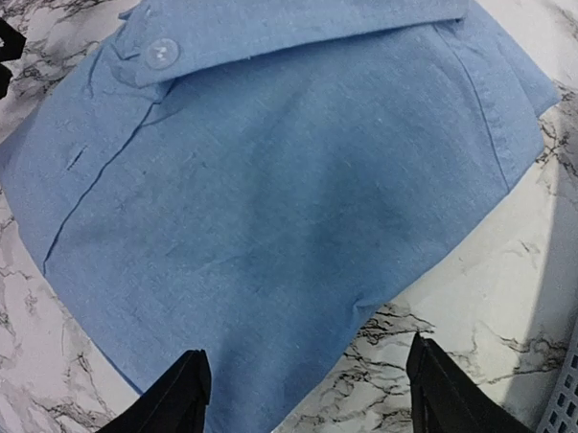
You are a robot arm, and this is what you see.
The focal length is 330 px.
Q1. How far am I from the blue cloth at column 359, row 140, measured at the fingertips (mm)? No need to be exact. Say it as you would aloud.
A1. seventy-eight millimetres

